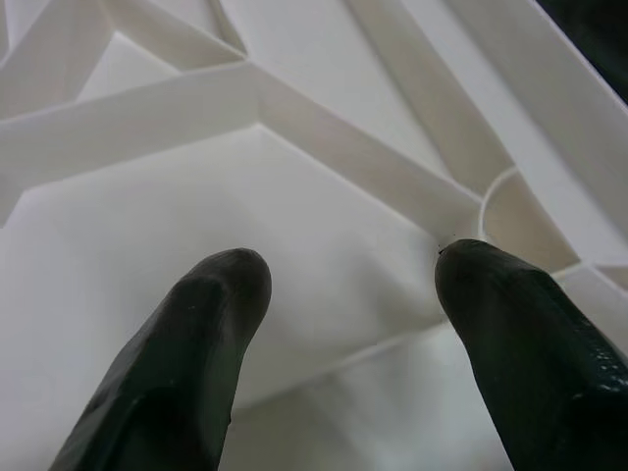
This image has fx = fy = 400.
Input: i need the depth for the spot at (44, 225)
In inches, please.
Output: It's 5.6 inches away.
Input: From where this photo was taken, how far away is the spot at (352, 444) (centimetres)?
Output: Looks like 11.9 centimetres.
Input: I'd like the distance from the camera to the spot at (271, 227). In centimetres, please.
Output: The spot at (271, 227) sits about 15.0 centimetres away.
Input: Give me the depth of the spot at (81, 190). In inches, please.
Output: 5.9 inches or so.
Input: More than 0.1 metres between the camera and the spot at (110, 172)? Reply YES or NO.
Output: YES
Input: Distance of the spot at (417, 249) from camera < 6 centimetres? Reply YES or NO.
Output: NO
